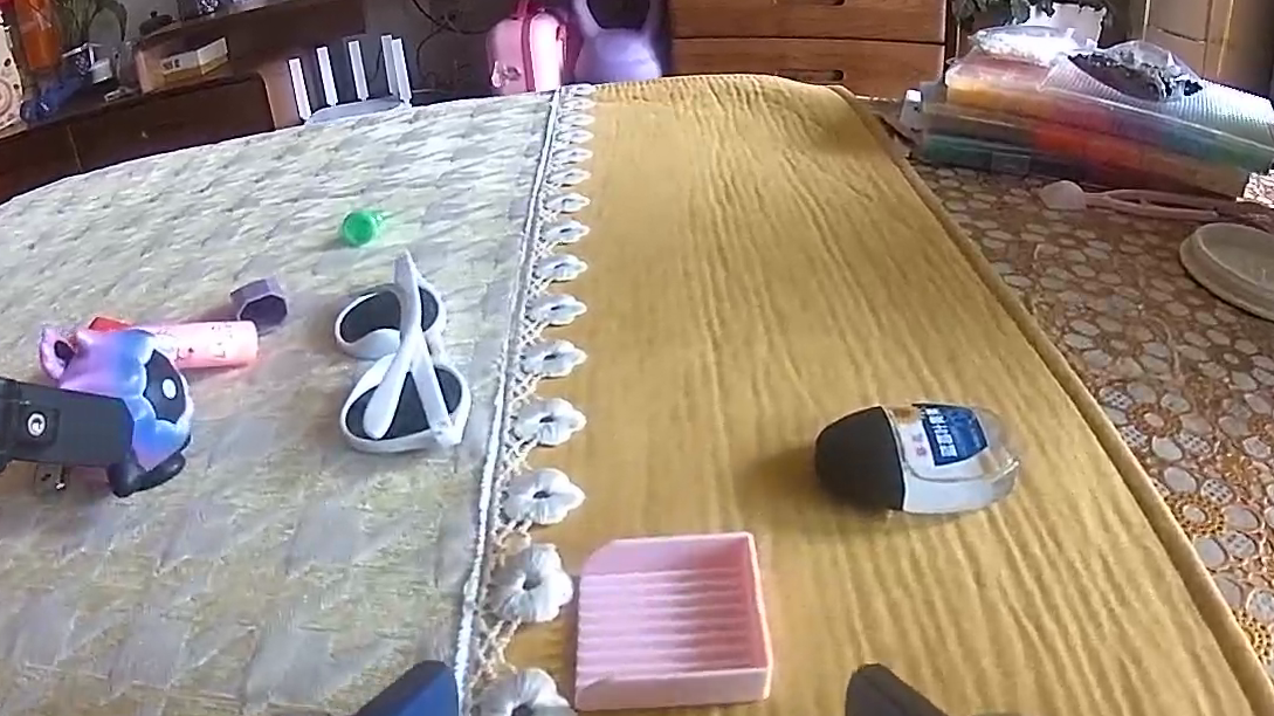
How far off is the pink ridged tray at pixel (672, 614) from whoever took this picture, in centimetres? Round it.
20 centimetres
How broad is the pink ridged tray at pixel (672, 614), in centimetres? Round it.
4 centimetres
